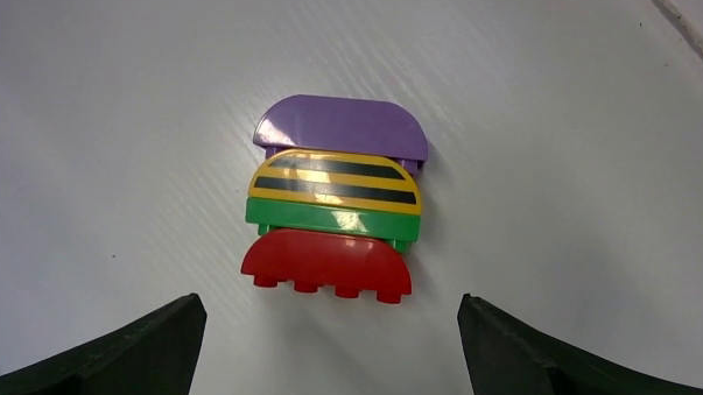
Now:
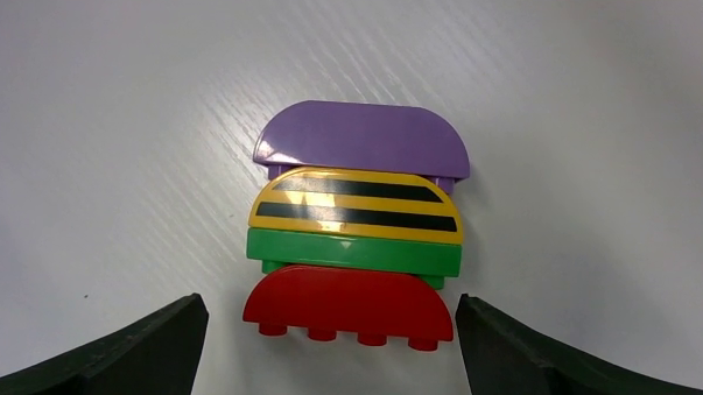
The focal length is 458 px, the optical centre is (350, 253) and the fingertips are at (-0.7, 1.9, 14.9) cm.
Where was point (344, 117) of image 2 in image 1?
[328, 108]
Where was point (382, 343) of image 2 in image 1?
[356, 295]
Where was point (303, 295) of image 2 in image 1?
[291, 253]
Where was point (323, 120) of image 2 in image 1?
[311, 110]
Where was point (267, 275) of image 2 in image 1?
[261, 236]
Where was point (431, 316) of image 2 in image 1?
[395, 274]
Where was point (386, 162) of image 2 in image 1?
[361, 146]
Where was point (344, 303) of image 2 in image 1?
[324, 260]
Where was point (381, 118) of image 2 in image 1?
[358, 110]
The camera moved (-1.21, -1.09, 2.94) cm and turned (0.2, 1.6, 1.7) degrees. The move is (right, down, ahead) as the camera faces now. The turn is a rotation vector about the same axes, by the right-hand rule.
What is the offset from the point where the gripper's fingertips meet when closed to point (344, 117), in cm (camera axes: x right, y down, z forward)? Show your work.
In image 1: (328, 108)
Lens distortion: small
Without the rotation = (328, 108) rotated by (-0.2, -1.6, -1.7) degrees = (311, 110)
Disparity in x = 311 - 344 = -33 px
Pixels from centre = 311 - 350 = -39 px
Depth = (focal length · move right - pixels from centre · move ahead) / disparity = (458 · (-1.21) - (-39) · 2.94) / (-33) = (-554.18 - (-114.66)) / (-33) = -439.52 / (-33) = 13.3 cm
Right of the camera = (x - centre x) · depth / focal length = (344 - 350) · 13.3 / 458 = -0.2 cm
Down from the camera = (y - centre y) · depth / focal length = (117 - 253) · 13.3 / 458 = -3.9 cm
Offset = (right, down, depth) - fingertips = (-0.2, -3.9, 13.3) - (-0.7, 1.9, 14.9) = (0.5, -5.8, -1.6) cm
Between the fingers? no
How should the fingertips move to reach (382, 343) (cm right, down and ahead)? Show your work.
In image 1: (356, 295)
Lens distortion: small
Without the rotation = (356, 295) rotated by (-0.2, -1.6, -1.7) degrees = (344, 297)
Disparity in y = 297 - 343 = -46 px
Pixels from centre = 297 - 253 = 44 px
Depth = (focal length · move down - pixels from centre · move ahead) / disparity = (458 · (-1.09) - 44 · 2.94) / (-46) = (-499.22 - 129.36) / (-46) = -628.58 / (-46) = 13.7 cm
Right of the camera = (x - centre x) · depth / focal length = (382 - 350) · 13.7 / 458 = 1.0 cm
Down from the camera = (y - centre y) · depth / focal length = (343 - 253) · 13.7 / 458 = 2.7 cm
Offset = (right, down, depth) - fingertips = (1.0, 2.7, 13.7) - (-0.7, 1.9, 14.9) = (1.7, 0.8, -1.2) cm
Between the fingers? yes
